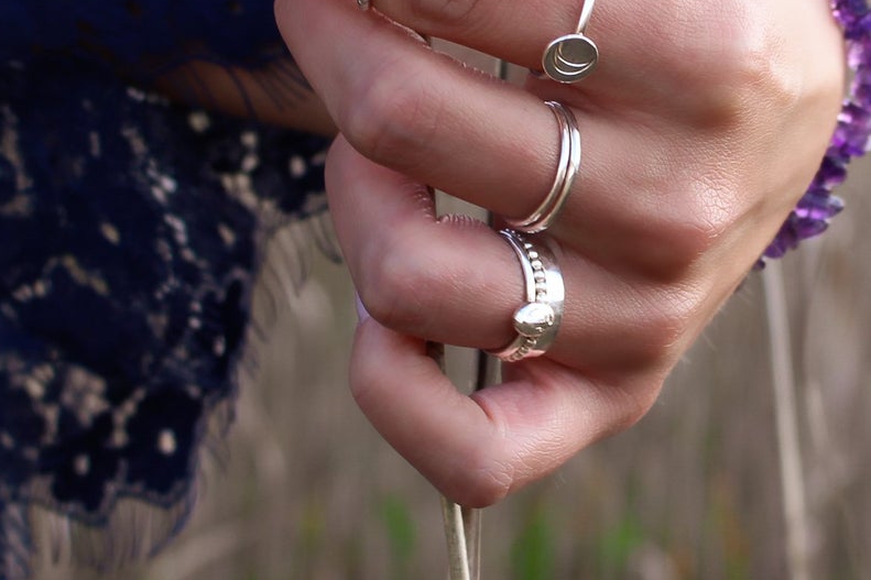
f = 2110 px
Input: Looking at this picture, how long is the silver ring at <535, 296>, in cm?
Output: I make the silver ring at <535, 296> about 1.9 centimeters.
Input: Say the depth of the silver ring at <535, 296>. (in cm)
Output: About 31.9 centimeters from the camera.
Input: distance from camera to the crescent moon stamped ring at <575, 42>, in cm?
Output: It's 31.2 centimeters away.
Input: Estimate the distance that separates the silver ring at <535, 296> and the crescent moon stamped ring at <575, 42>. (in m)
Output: About 0.039 meters.
